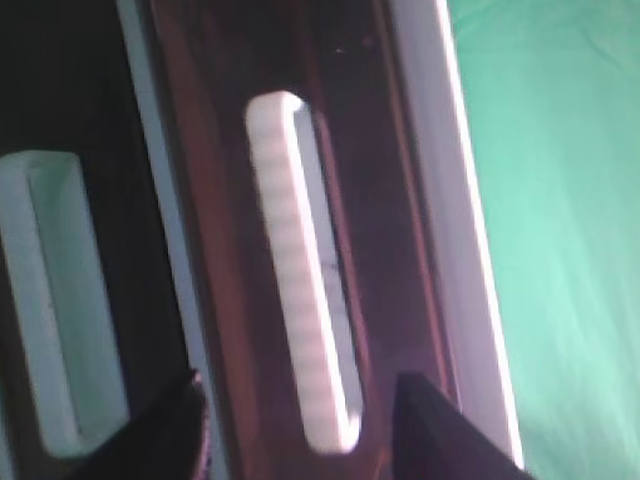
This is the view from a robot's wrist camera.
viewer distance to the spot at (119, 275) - 21.2 cm.
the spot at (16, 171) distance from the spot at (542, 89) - 29.1 cm.
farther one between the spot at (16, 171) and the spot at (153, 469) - The spot at (16, 171).
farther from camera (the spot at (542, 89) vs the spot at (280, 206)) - The spot at (542, 89).
